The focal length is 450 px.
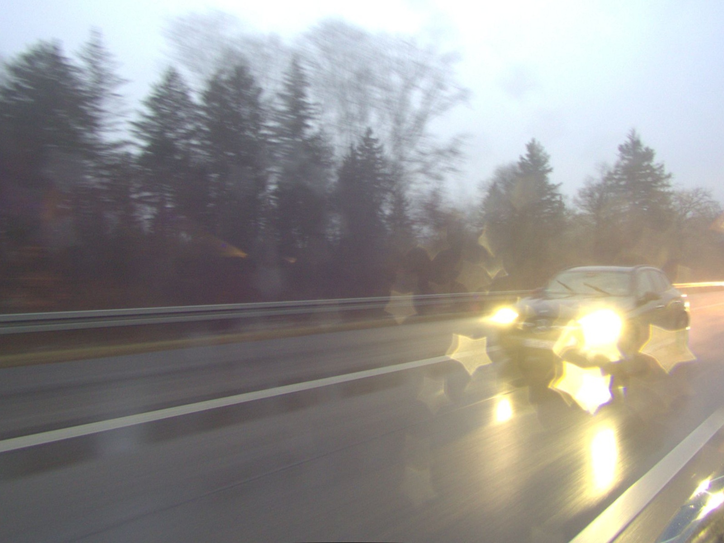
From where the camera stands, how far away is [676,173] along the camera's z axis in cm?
7804

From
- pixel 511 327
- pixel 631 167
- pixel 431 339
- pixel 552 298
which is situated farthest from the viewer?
pixel 631 167

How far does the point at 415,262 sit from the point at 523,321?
14817 mm

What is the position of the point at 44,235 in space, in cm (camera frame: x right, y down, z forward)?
(-2030, -223, 2814)

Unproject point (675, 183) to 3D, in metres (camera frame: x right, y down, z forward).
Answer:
(53.94, -14.61, 78.70)

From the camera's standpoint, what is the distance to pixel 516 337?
712 cm

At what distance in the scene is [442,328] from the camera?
11.7m

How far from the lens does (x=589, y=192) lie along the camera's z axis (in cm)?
5966

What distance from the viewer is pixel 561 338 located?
22.0 ft

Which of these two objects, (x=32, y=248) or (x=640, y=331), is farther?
(x=32, y=248)

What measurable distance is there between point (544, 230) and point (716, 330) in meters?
21.0

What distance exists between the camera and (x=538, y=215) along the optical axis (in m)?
31.9

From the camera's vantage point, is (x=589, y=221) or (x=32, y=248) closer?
(x=32, y=248)

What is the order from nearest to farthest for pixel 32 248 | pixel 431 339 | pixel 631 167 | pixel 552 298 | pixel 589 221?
pixel 552 298 → pixel 431 339 → pixel 32 248 → pixel 589 221 → pixel 631 167

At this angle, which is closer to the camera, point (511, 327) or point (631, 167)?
point (511, 327)

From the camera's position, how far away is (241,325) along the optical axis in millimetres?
14174

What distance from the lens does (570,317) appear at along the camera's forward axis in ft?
21.7

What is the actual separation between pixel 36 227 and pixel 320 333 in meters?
26.0

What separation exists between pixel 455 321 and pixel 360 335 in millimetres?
4363

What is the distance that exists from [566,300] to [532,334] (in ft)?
2.30

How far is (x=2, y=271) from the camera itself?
2706cm

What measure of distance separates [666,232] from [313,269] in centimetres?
6841

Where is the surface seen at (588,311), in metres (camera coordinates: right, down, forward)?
(3.27, 0.56, 6.59)
